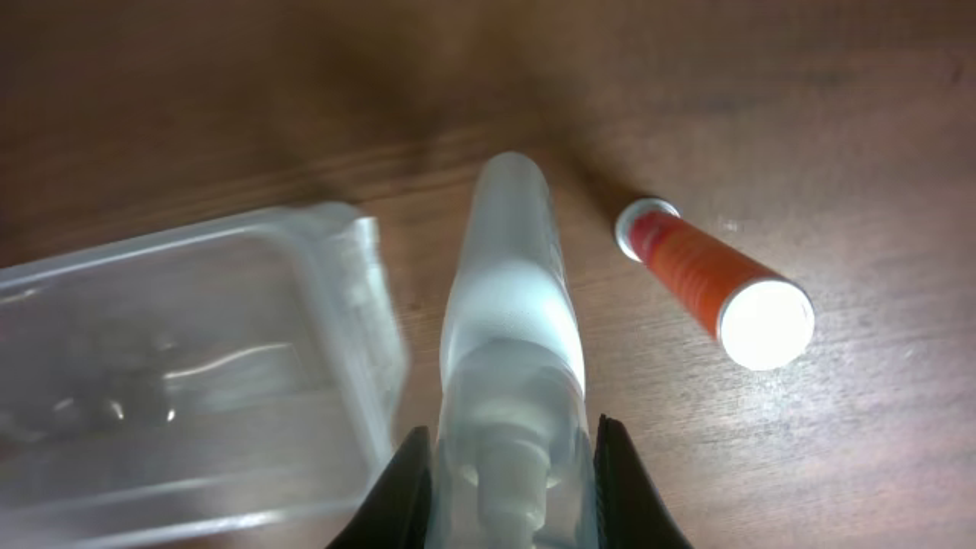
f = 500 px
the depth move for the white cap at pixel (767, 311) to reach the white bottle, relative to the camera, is closer
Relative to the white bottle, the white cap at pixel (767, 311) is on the right in the image.
